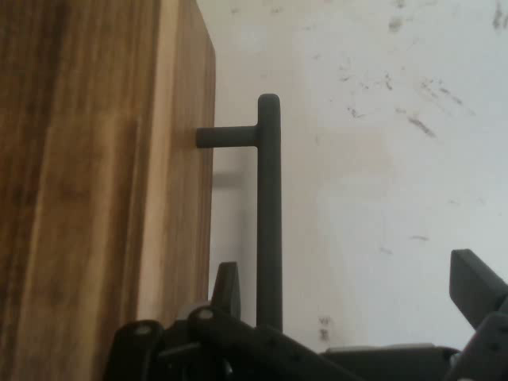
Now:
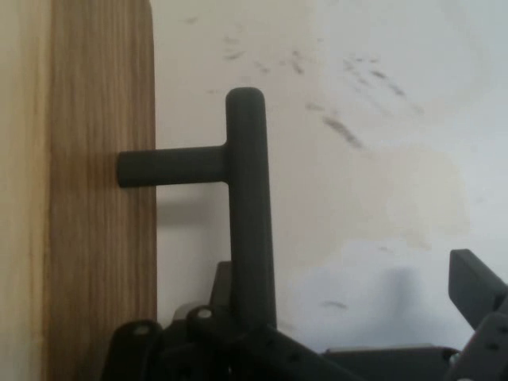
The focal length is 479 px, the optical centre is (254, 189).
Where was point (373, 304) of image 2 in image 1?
[445, 239]
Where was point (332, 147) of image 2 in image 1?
[414, 136]
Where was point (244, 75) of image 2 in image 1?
[352, 90]
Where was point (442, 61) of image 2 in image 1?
[489, 81]
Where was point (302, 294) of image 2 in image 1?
[395, 232]
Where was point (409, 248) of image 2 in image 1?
[469, 202]
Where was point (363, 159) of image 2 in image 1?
[436, 145]
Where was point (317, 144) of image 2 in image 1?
[404, 134]
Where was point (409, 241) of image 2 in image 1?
[469, 198]
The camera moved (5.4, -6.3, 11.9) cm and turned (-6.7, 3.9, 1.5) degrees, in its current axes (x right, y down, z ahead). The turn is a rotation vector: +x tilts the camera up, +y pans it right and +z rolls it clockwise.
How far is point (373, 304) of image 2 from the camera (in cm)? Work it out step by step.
Same point in image 1: (445, 239)
Lens distortion: small
Corrected for the turn = (445, 239) rotated by (6.7, -3.9, -1.5) degrees = (408, 178)
Disparity in y = 178 - 304 = -126 px
Pixels from centre = 178 - 189 = -11 px
Depth = (focal length * move down - pixels from centre * move ahead) / disparity = (479 * (-6.3) - (-11) * 11.9) / (-126) = (-3017.7 - (-130.9)) / (-126) = -2886.8 / (-126) = 22.9 cm
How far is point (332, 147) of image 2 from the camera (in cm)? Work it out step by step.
Same point in image 1: (414, 136)
Lens distortion: small
Corrected for the turn = (414, 136) rotated by (6.7, -3.9, -1.5) degrees = (379, 76)
Disparity in y = 76 - 147 = -71 px
Pixels from centre = 76 - 189 = -113 px
Depth = (focal length * move down - pixels from centre * move ahead) / disparity = (479 * (-6.3) - (-113) * 11.9) / (-71) = (-3017.7 - (-1344.7)) / (-71) = -1673 / (-71) = 23.6 cm
